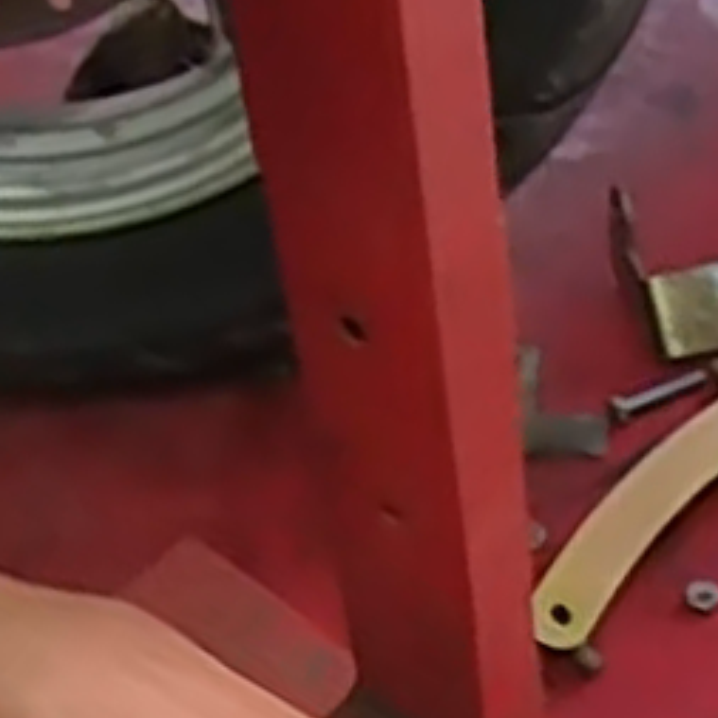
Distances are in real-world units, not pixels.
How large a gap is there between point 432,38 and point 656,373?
370mm

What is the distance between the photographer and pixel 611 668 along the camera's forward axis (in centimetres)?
53.0

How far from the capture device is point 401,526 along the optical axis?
34.0cm

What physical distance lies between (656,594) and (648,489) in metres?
0.034

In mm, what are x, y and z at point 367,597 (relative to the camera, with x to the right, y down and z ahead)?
(2, 50, 374)

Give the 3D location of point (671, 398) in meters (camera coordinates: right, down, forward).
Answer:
(0.108, 0.014, 0.604)

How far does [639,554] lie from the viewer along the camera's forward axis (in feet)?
1.817

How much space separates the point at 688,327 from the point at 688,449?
0.063 meters

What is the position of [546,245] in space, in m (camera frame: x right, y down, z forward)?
(0.072, -0.043, 0.670)

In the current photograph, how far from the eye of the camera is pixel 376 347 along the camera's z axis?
0.308 m

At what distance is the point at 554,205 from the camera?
68.6 centimetres

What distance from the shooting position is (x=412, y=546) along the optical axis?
0.342 metres

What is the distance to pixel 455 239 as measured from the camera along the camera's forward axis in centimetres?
28.0

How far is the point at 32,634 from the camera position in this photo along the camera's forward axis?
262mm

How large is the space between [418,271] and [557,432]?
0.325 m

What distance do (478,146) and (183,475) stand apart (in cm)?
35.2

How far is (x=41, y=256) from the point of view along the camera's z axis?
588 mm

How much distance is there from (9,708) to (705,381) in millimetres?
392
